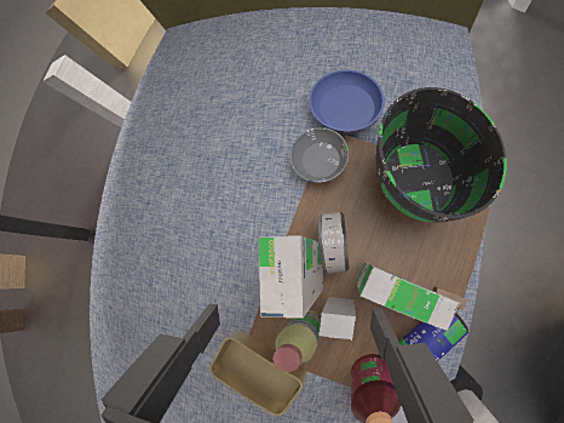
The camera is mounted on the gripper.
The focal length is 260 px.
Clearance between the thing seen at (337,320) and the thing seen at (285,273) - 0.6 inches
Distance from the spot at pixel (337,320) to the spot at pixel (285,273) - 4.2 inches
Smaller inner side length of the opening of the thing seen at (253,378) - 3.3 inches
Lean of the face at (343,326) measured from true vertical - 90 deg
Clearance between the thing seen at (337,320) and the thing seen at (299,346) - 0.4 inches
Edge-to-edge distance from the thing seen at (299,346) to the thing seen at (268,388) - 1.9 inches
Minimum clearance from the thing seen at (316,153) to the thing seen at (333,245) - 2.0 inches
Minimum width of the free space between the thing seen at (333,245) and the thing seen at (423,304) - 0.8 inches
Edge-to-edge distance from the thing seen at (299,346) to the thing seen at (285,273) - 1.3 inches
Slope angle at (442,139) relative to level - 76 deg
